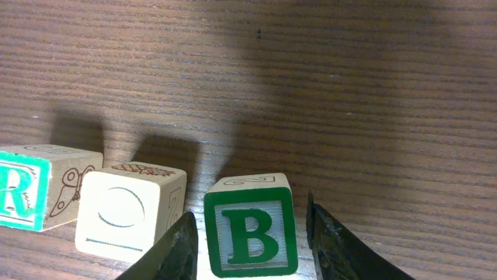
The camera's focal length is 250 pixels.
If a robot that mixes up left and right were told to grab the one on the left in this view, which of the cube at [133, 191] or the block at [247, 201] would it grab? the block
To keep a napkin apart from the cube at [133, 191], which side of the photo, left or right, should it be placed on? right
